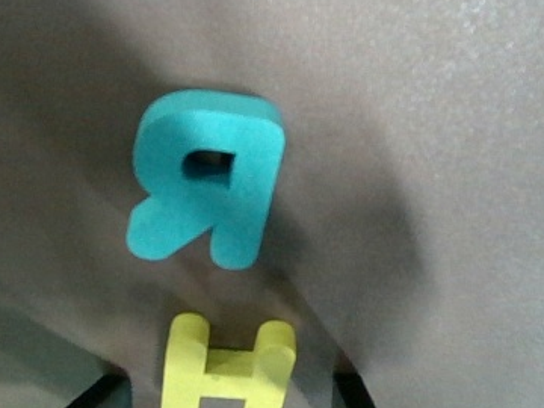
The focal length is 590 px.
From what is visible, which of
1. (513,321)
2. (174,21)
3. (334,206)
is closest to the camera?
(174,21)

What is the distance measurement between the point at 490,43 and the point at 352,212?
0.041 m

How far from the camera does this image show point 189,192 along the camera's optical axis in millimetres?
106

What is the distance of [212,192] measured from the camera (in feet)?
0.348

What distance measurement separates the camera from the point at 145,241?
11.2cm

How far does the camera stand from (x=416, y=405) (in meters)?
0.159

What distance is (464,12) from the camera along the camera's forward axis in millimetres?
96

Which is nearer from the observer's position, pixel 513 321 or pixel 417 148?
pixel 417 148

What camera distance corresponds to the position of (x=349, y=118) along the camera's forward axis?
107 mm

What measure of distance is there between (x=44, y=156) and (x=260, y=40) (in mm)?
46

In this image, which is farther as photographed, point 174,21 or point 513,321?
point 513,321

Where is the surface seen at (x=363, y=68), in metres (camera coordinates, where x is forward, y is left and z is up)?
(0.101, -0.016, 0.023)

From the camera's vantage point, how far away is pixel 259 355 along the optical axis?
13.3 cm

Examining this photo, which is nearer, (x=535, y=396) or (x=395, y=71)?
(x=395, y=71)

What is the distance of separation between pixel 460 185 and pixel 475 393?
0.070 metres

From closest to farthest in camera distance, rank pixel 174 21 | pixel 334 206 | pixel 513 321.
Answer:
pixel 174 21 → pixel 334 206 → pixel 513 321

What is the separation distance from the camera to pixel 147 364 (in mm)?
145

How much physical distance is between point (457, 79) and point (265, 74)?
34 mm

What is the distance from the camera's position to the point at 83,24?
0.095 meters

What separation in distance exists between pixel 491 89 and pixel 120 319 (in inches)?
3.66

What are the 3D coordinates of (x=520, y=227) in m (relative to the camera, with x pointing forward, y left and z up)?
(0.124, -0.052, -0.005)

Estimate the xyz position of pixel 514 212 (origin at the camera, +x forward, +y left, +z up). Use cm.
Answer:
(12.2, -5.0, -0.2)
